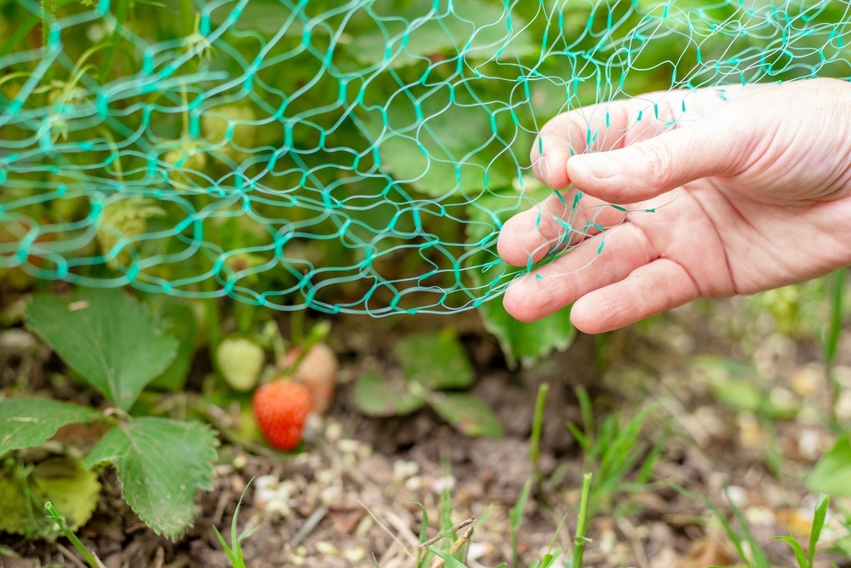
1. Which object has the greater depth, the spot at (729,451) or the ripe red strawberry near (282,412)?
the spot at (729,451)
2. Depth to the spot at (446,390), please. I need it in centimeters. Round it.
around 54 cm
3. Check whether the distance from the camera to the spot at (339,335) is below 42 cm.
no
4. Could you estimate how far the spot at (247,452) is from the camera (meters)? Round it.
around 0.48 m
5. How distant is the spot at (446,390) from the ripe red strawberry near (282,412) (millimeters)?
around 97 mm
